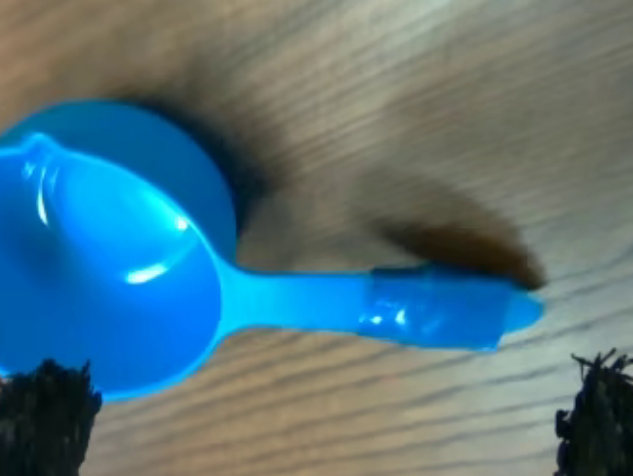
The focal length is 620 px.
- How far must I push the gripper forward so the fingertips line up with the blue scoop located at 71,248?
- 0.115 m.
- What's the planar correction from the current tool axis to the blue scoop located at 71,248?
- 0.095 m to the left; 0.044 m down.
